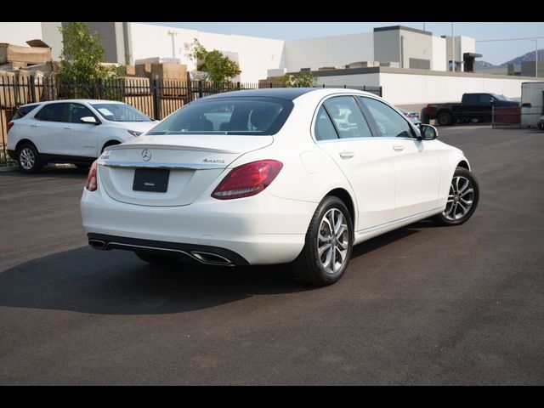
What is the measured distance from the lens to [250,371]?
3.93 metres

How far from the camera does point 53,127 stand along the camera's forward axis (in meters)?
16.0

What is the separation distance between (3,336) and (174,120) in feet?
8.07

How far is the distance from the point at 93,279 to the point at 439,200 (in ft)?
12.4

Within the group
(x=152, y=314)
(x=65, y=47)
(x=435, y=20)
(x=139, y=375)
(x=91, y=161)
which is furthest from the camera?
(x=65, y=47)

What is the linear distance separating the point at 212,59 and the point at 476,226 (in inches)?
922

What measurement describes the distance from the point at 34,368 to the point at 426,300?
112 inches

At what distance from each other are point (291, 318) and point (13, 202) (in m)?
7.80

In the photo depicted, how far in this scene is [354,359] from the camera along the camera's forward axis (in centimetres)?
407

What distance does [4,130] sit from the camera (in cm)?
2022

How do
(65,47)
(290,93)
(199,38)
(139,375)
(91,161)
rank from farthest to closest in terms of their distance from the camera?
(199,38), (65,47), (91,161), (290,93), (139,375)

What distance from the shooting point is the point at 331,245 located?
18.7 ft

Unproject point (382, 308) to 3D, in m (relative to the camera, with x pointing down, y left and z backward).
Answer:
(0.77, -0.81, -5.08)

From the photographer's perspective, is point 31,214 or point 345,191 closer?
point 345,191

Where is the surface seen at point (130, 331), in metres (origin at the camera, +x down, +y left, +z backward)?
(0.86, 0.96, -4.68)

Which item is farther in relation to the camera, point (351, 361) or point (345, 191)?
point (345, 191)

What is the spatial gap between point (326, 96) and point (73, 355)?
10.7 feet

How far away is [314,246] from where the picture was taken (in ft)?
17.9

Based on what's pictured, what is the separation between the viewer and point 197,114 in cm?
620

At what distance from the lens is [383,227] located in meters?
6.56

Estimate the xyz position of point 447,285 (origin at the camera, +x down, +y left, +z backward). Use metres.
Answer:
(0.67, -1.44, -5.69)

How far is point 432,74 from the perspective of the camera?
49969 millimetres

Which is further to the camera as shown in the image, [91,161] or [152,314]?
[91,161]
